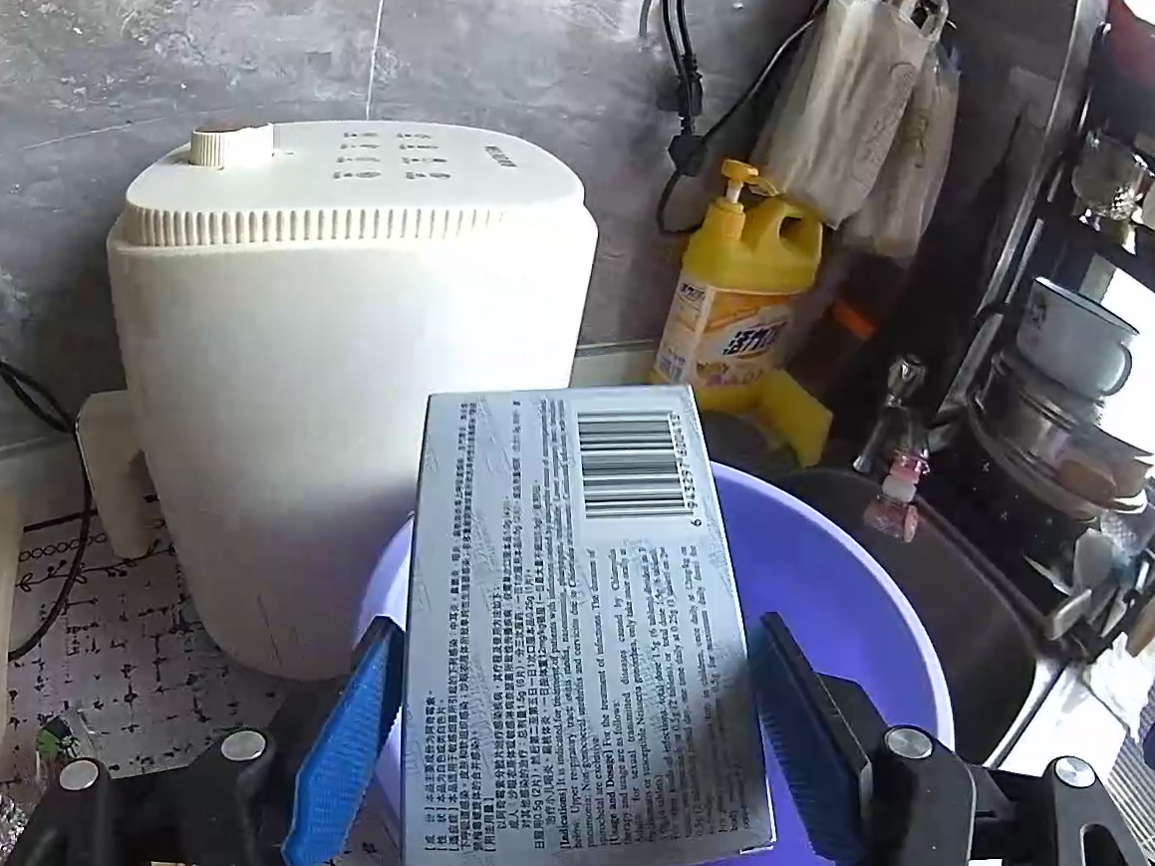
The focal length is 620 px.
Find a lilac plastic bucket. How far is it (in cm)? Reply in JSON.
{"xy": [873, 587], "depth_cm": 21.3}
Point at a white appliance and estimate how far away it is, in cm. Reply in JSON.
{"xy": [345, 329], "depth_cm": 18.0}
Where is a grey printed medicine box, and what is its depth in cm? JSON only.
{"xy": [575, 627], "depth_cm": 10.3}
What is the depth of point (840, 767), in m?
0.070
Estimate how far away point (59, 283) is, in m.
0.280
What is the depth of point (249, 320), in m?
0.168
